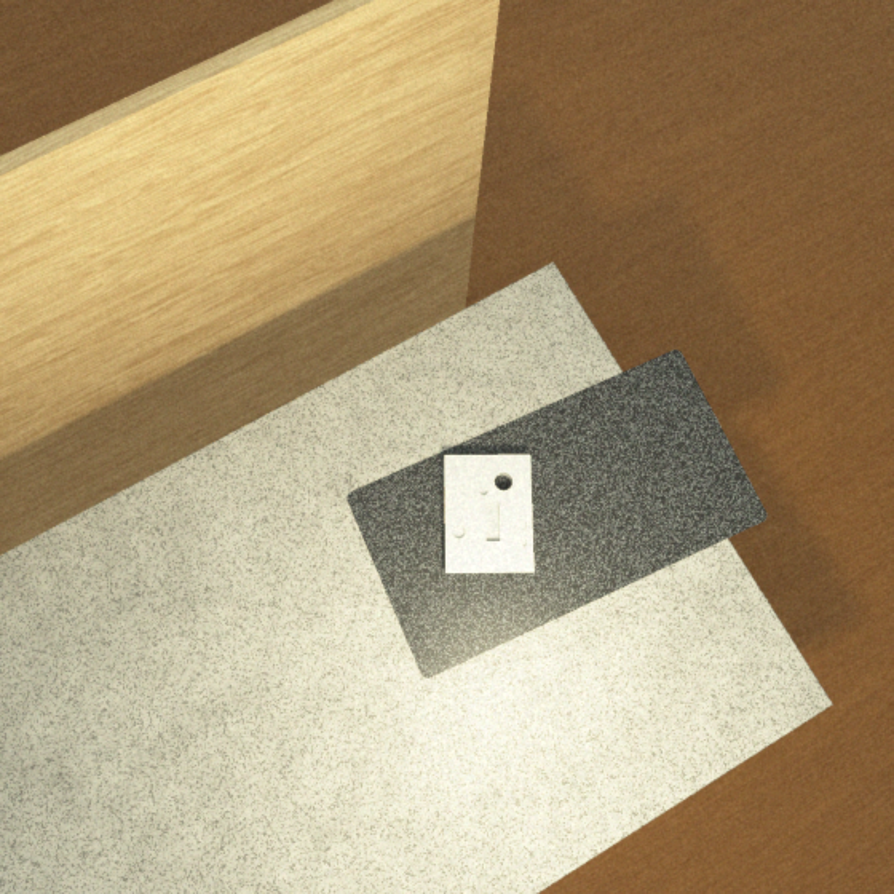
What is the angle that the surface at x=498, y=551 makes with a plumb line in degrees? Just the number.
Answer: 90
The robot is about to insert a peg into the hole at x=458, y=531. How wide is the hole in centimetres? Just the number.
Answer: 2
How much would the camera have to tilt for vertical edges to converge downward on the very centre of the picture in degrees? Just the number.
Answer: 11
